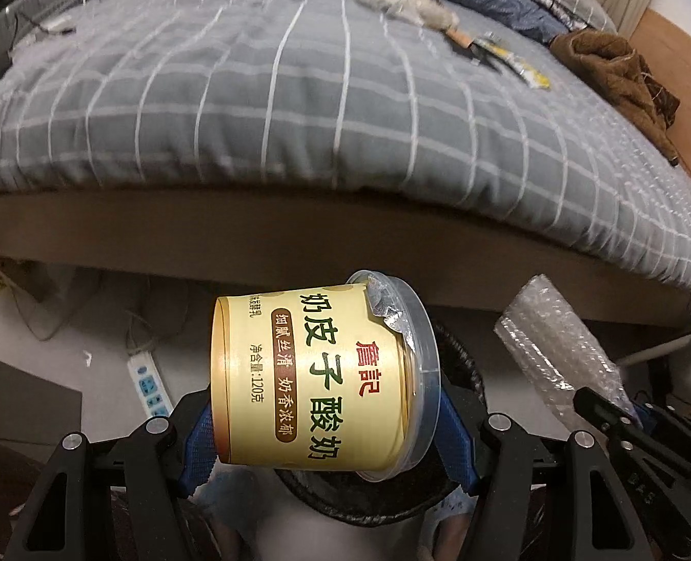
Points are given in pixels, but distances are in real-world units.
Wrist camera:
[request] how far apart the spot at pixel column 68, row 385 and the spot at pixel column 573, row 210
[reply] From the spot at pixel column 68, row 385 to the spot at pixel column 573, row 210 it is 89.1 centimeters.
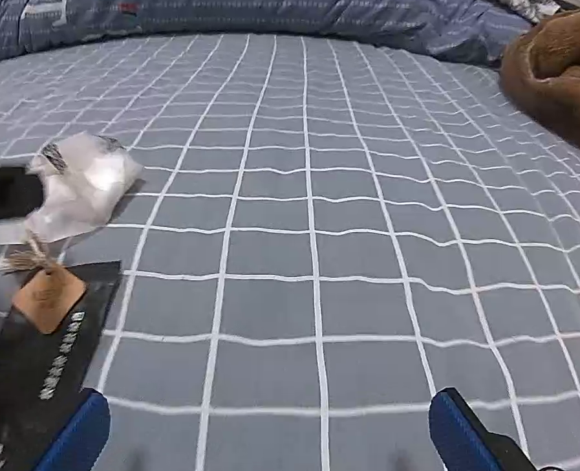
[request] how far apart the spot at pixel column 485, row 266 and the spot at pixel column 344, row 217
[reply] From the spot at pixel column 485, row 266 to the spot at pixel column 344, row 217 it is 9.7 centimeters.
